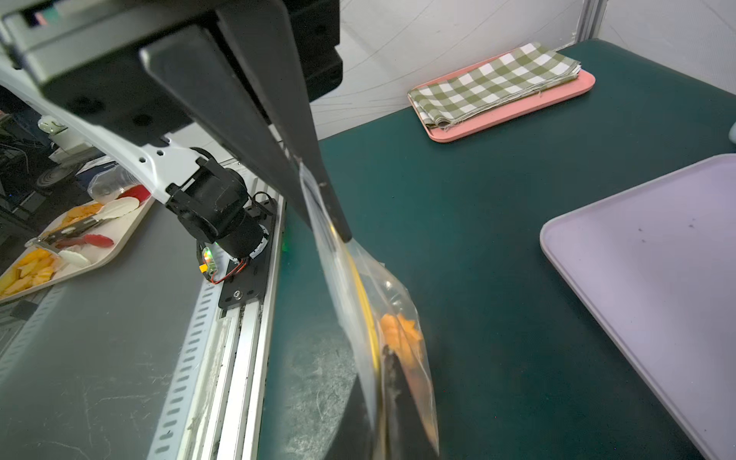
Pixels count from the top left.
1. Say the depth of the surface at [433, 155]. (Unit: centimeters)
47.9 cm.
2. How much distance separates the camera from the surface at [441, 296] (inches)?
12.3 in.
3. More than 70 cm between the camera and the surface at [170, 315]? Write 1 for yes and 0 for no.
0
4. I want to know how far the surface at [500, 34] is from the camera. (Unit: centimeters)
57.4 cm.
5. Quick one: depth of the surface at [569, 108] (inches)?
18.3 in.
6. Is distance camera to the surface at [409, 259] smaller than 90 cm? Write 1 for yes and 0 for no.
1
